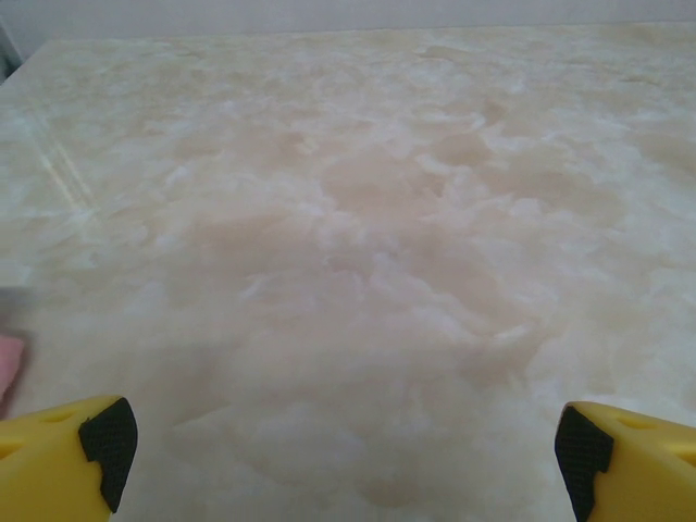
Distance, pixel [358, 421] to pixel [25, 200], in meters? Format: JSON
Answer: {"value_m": 0.232}
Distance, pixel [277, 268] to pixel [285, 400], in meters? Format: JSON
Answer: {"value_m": 0.068}
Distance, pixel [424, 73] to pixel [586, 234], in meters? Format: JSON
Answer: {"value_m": 0.193}
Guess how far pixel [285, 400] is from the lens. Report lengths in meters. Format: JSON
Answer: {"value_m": 0.165}
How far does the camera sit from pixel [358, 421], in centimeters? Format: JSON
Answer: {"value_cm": 16.0}
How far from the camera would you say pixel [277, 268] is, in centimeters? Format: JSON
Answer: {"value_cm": 21.0}
